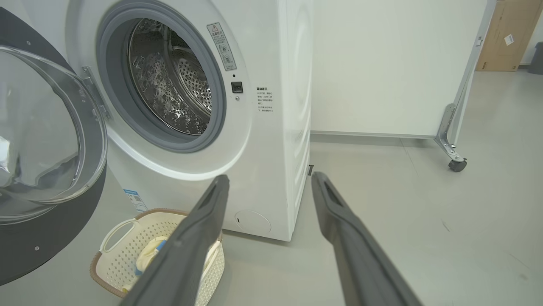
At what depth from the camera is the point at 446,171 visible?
0.843m

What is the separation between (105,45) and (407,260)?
887mm

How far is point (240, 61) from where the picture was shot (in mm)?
376

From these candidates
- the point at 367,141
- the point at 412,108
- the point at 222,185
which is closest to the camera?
the point at 222,185

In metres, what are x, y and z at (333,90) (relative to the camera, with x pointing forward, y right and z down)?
(0.951, 0.284, -0.276)

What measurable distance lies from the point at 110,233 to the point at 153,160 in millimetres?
211

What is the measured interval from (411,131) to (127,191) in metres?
1.188

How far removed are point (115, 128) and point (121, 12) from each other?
30.3 centimetres

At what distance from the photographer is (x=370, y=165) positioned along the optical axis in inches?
36.03

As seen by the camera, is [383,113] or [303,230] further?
[383,113]

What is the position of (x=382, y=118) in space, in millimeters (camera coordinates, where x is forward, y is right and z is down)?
(968, 513, -153)

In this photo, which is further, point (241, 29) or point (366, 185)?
point (366, 185)

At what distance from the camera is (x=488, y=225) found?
0.608m

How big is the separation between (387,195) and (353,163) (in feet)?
0.716

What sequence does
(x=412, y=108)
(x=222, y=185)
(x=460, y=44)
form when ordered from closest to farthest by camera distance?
(x=222, y=185) < (x=460, y=44) < (x=412, y=108)

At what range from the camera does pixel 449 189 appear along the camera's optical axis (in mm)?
751

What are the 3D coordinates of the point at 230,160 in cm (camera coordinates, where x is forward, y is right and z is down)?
(51.0, -9.6, 1.9)

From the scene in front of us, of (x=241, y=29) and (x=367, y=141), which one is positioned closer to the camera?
(x=241, y=29)

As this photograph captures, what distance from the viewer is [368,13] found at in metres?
0.776

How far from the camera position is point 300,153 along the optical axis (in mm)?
632

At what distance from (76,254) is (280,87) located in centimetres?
82.6

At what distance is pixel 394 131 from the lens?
0.985m

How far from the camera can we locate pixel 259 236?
0.618m
